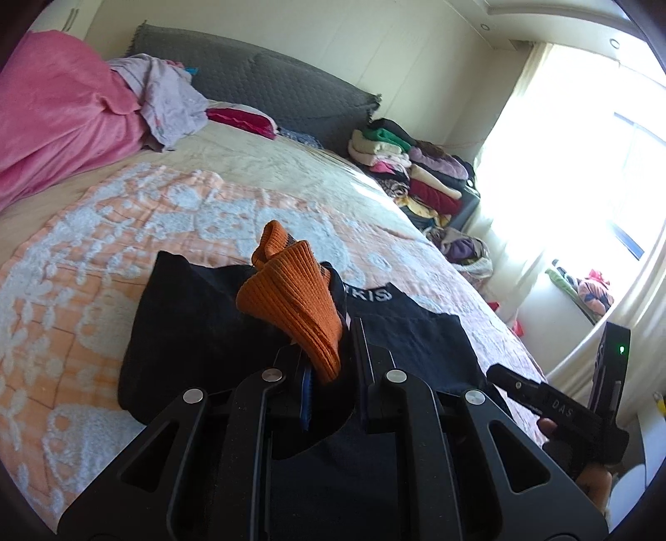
Looking through the camera, the point at (242, 256) is about 0.342 m away.
Of the point at (415, 113) and the point at (294, 370), the one in front from the camera's view is the point at (294, 370).
The camera depth at the point at (448, 227) is 1.758 m.
The z-distance from the camera to the point at (162, 169) is 0.441 m.
